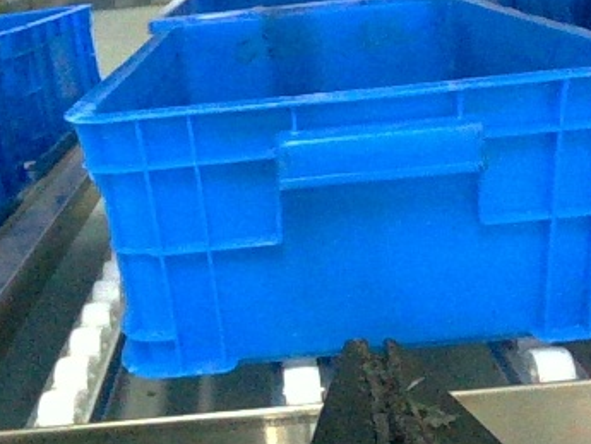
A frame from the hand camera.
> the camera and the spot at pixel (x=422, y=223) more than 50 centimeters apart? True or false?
False.
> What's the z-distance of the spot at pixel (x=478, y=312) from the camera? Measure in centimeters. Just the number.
41.3
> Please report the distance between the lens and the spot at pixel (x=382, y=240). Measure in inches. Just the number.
15.1
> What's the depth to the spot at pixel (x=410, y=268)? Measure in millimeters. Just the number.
394
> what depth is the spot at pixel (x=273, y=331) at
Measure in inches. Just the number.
16.1
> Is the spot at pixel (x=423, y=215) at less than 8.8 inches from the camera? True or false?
False.
